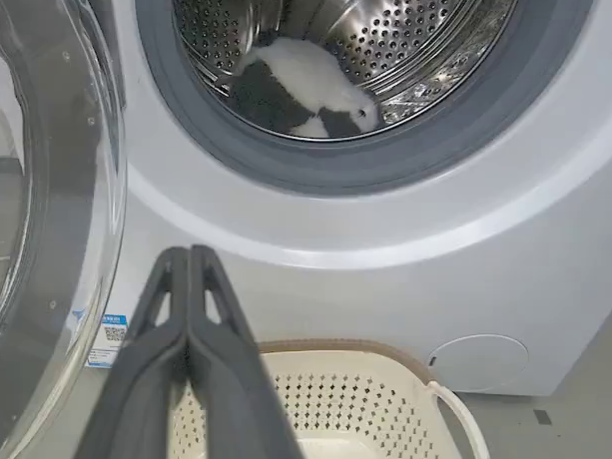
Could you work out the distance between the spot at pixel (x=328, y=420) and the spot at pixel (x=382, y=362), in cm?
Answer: The distance is about 11.5 cm.
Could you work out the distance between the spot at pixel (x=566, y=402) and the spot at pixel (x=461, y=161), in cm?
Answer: The distance is about 42.2 cm.
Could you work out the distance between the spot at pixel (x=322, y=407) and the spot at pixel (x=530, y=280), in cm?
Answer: The distance is about 26.4 cm.
